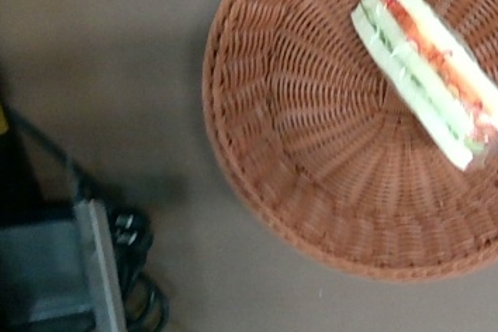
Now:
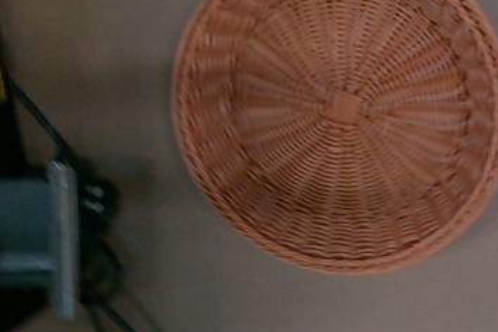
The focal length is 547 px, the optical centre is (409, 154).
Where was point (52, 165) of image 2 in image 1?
[78, 202]
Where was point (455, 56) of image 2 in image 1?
out of view
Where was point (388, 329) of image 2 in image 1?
[464, 326]
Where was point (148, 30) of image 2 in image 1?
[160, 32]
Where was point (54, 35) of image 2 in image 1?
[51, 51]
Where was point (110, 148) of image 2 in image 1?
[134, 171]
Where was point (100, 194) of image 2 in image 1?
[131, 224]
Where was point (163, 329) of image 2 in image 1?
out of view
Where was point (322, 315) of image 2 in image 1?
[391, 321]
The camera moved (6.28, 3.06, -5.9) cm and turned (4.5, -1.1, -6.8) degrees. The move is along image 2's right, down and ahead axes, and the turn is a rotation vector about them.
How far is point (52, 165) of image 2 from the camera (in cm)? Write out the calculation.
Same point in image 1: (78, 202)
Lens distortion: small
Corrected for the turn = (78, 202) rotated by (-4.5, 1.1, 6.8) degrees = (84, 206)
Shift in y = 206 − 165 = 41 px
Pixels from centre = 206 − 154 = 52 px
Depth = (focal length × move down − pixels from centre × move ahead) / shift = (547 × 3.06 − 52 × (-5.9)) / 41 = (1673.82 − (-306.8)) / 41 = 1980.62 / 41 = 48.3 cm
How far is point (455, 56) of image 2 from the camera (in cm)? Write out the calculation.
Same point in image 1: out of view, so can't triangulate
Depth by eye ≈ 48.2 cm
